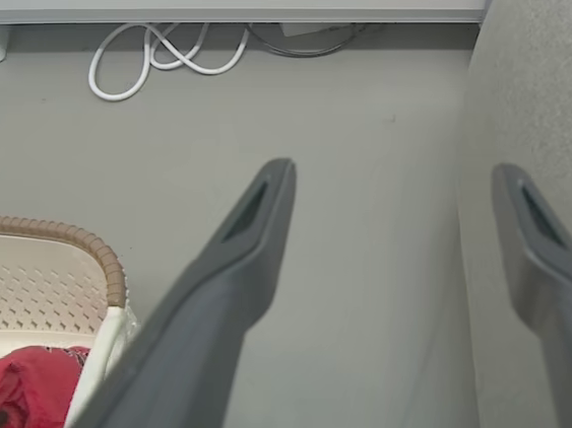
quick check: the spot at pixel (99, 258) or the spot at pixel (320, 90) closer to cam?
The spot at pixel (99, 258)

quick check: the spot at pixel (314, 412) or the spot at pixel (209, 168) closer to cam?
The spot at pixel (314, 412)

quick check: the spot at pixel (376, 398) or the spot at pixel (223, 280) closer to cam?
The spot at pixel (223, 280)

